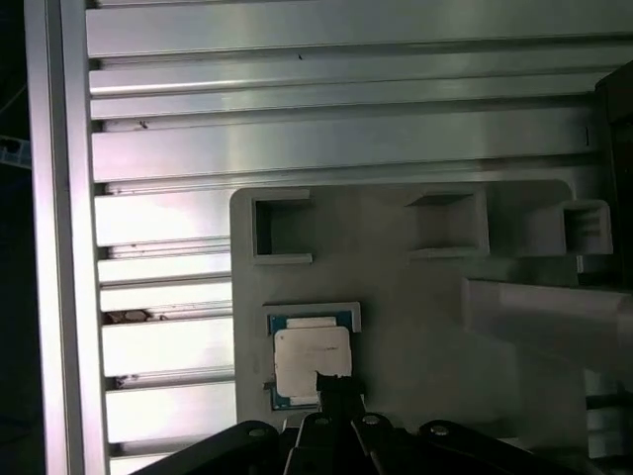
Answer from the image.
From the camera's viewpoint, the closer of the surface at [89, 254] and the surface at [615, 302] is the surface at [615, 302].
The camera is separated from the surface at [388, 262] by 240 mm.
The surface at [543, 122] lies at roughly 255 mm from the camera.
